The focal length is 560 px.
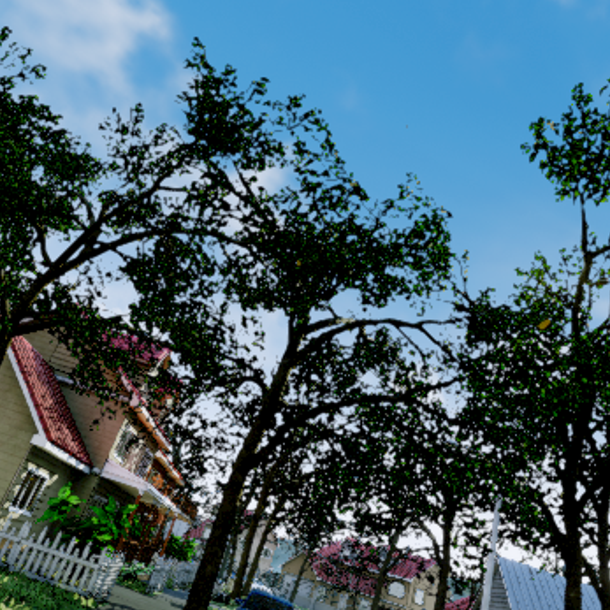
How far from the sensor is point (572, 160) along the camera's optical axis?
1313 centimetres

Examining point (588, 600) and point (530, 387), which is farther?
point (588, 600)

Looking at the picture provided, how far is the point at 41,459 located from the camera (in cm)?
1862

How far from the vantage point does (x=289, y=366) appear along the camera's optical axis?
12.6m

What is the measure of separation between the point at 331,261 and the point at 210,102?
5.28 metres

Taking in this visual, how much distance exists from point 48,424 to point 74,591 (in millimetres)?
6668

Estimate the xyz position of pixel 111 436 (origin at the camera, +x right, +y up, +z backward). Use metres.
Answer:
(-7.92, -5.39, -22.87)

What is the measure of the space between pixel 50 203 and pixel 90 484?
11.0 m

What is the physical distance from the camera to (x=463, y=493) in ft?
35.9

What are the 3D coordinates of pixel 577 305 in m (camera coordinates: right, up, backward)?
(8.34, 0.00, -17.42)

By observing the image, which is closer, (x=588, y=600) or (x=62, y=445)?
(x=62, y=445)

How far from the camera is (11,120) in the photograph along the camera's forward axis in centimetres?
3052

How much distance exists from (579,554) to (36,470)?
17450 mm

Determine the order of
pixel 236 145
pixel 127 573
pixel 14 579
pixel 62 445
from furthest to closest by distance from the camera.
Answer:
pixel 127 573 > pixel 62 445 > pixel 236 145 > pixel 14 579

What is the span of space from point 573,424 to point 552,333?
3923 millimetres

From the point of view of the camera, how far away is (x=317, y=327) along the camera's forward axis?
1411 cm

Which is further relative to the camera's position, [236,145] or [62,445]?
[62,445]

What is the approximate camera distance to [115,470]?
22.4 metres

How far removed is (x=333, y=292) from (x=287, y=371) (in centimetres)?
205

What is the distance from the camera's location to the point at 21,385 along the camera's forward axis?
59.6 feet

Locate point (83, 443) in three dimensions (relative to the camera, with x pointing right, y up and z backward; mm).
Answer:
(-8871, -5549, -22354)

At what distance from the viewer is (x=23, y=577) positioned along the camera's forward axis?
12419 mm

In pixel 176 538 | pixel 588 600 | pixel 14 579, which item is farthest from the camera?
pixel 176 538
